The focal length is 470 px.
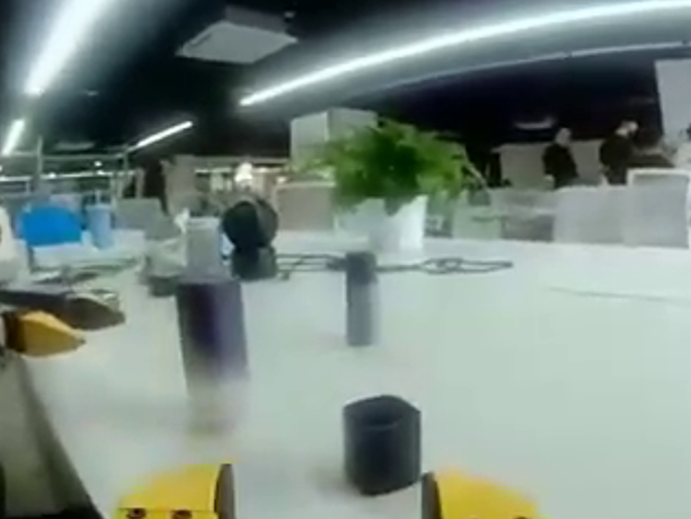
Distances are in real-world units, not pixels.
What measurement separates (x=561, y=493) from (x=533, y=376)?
0.146 meters

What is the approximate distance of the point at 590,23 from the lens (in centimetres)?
348.2

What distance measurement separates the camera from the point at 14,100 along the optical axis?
14.064ft

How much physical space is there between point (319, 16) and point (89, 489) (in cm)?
428.7

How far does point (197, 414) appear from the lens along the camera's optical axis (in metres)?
0.261

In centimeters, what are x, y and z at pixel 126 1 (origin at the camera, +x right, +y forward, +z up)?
(-177.1, 305.9, 207.6)

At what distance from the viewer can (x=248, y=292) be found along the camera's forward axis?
0.692 m

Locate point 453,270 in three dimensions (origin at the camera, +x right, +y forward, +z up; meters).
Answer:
(0.189, 0.803, -0.020)

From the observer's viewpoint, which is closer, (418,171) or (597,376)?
(597,376)

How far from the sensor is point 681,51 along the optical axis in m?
3.642

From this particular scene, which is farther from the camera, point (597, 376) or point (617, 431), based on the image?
point (597, 376)

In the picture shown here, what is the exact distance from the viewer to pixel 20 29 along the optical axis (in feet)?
9.858

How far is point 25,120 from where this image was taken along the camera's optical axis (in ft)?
15.152

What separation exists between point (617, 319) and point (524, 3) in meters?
3.989

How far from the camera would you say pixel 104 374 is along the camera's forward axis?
0.342 meters

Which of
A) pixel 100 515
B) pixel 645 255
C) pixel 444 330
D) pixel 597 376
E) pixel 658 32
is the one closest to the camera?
pixel 100 515

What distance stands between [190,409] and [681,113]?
538.9cm

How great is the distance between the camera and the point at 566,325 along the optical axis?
0.430 m

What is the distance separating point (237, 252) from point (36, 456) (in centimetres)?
60.2

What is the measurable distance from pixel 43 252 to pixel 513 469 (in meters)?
1.321

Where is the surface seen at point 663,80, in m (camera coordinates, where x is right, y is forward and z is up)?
(3.479, 3.976, 1.932)

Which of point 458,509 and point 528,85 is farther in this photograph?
point 528,85

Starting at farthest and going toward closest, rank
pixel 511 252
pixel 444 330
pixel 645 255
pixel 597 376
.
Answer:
pixel 511 252 → pixel 645 255 → pixel 444 330 → pixel 597 376
